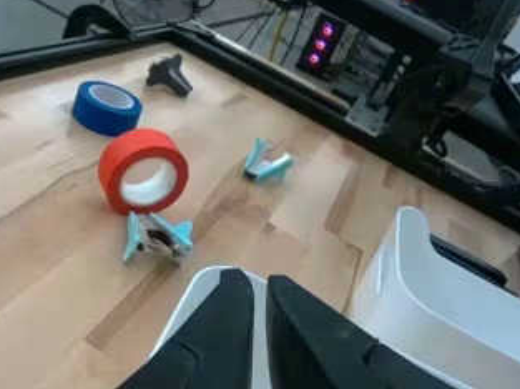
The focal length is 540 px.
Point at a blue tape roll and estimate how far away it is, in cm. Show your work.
Position in the image: (108, 105)
Endpoints: (75, 97), (137, 121)
Size in pixels = sqrt((137 - 75)^2 + (121 - 97)^2) = 66 px
Physical size: about 5.8 cm
Depth = focal length * physical size / size in pixels = 540 * 5.8 / 66 = 47.5 cm
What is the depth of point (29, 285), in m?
0.30
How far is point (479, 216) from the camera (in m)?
0.69
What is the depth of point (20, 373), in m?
0.26
